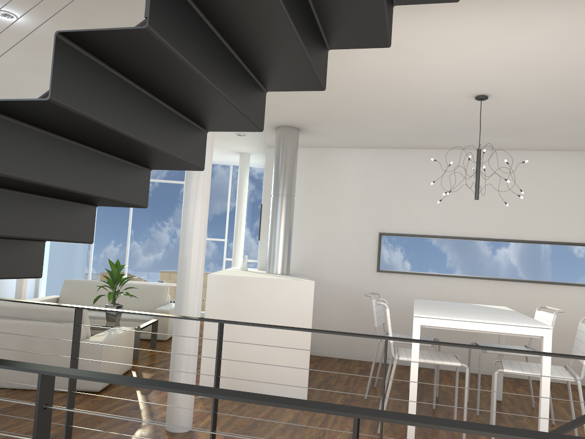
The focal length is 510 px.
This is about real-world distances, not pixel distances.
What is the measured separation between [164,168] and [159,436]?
1.48 meters

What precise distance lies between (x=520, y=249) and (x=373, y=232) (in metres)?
1.44

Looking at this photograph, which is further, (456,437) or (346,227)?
(346,227)

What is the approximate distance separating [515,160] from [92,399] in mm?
4263

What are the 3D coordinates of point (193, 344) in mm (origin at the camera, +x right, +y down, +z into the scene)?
(-549, 624, 2819)

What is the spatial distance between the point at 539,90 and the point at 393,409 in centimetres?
235

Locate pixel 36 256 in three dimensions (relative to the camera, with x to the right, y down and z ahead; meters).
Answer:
(-1.12, 0.11, 2.22)

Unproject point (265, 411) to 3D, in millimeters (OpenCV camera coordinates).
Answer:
(-174, 1148, 3248)

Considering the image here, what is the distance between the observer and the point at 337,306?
5.28m

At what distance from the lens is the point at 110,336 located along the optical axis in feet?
11.9

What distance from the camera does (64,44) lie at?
125 centimetres

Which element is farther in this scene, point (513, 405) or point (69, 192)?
point (513, 405)

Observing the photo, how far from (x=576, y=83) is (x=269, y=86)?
2221mm

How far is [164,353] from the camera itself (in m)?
4.88

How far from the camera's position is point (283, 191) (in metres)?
4.60

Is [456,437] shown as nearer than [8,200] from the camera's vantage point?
No

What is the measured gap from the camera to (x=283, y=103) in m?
3.97

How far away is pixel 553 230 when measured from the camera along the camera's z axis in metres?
4.85

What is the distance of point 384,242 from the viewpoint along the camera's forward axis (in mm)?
5299

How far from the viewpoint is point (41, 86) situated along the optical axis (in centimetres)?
461

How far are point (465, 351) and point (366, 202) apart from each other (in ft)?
5.82

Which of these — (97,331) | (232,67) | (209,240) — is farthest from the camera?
(209,240)

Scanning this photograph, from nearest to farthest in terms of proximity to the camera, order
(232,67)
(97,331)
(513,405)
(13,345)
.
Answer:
(232,67)
(13,345)
(513,405)
(97,331)
